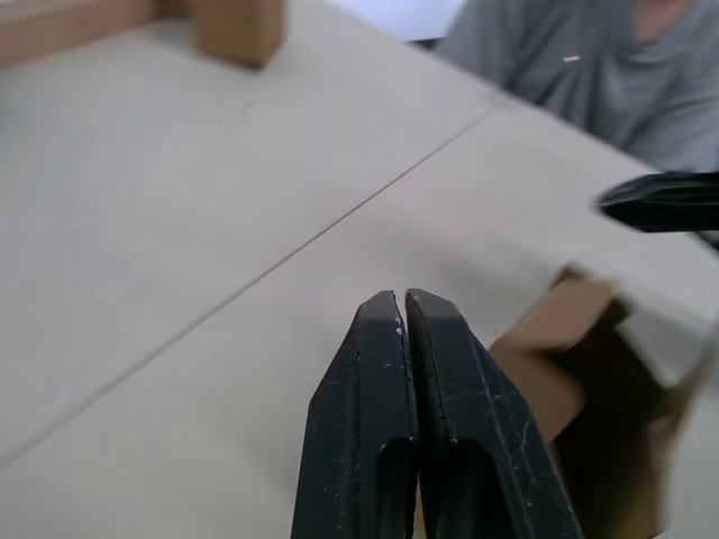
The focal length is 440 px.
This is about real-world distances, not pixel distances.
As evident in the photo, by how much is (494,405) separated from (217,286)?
0.248 metres

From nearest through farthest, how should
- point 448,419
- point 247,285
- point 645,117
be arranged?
1. point 448,419
2. point 247,285
3. point 645,117

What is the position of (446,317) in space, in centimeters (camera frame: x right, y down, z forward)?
(1.5, 0.9, 7.7)

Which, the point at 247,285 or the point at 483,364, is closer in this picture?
the point at 483,364

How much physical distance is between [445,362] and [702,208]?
224 millimetres

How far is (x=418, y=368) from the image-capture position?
0.072 meters

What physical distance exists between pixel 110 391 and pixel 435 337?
210mm

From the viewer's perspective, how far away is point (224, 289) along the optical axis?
28.4cm

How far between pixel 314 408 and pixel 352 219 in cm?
30.5

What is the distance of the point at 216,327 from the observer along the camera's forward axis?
261 mm

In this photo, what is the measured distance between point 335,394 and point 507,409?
0.025 metres

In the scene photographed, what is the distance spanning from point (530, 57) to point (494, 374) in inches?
32.46

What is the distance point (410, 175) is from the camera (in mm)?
427

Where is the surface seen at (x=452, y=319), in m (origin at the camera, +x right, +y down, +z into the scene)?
(0.016, 0.009, 0.076)

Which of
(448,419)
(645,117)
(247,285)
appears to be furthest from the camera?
(645,117)

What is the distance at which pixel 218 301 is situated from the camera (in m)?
0.276

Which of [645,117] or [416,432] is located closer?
[416,432]

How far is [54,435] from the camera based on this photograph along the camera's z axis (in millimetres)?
201

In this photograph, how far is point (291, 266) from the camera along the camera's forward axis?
12.19 inches

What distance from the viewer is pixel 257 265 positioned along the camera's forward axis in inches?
12.00

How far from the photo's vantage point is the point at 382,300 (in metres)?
0.087

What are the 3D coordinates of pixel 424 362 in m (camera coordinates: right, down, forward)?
(0.010, 0.015, 0.070)
